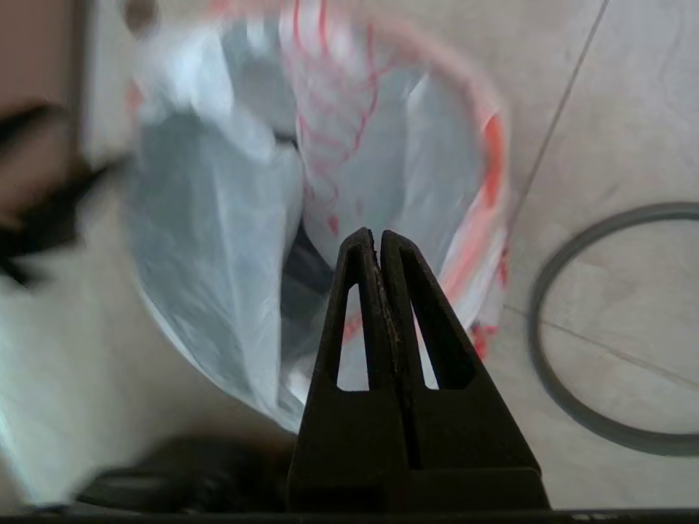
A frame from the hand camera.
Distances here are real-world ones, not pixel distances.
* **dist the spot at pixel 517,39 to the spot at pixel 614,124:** 5 inches
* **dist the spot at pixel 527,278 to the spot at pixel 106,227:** 24 inches
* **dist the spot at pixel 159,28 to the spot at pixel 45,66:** 7 inches
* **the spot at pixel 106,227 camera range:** 28 inches
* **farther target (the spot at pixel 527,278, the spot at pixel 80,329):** the spot at pixel 80,329
